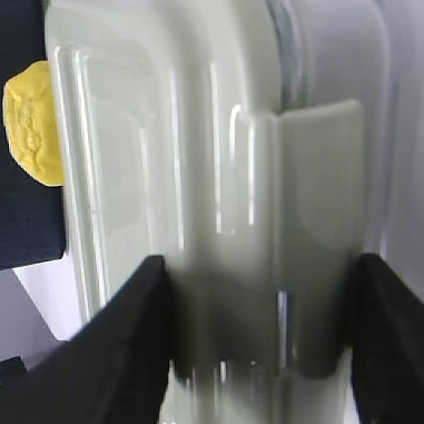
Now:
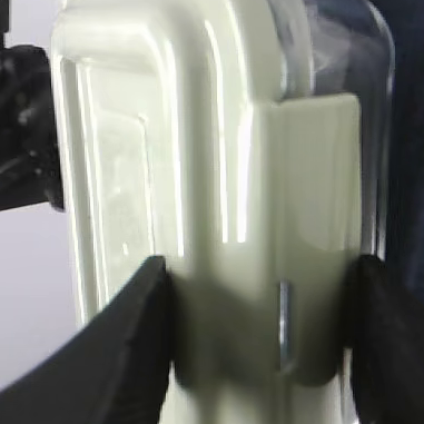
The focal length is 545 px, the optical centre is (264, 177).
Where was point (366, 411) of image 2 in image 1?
on the gripper
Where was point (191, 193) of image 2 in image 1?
moved
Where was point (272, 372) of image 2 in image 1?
moved
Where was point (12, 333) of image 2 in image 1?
out of view
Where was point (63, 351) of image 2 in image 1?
on the gripper
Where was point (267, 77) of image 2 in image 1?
moved
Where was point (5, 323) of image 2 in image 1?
out of view
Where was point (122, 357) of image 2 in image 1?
on the gripper
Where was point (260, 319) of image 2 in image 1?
moved
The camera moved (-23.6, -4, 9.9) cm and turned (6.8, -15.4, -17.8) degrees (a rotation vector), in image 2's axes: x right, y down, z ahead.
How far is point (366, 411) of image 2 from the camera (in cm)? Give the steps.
Match in image 1: it moves with the camera, so can't triangulate
Depth ≈ 10.0 cm
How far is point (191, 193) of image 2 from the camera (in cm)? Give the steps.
Match in image 1: it moved, so can't triangulate
Depth ≈ 9.9 cm
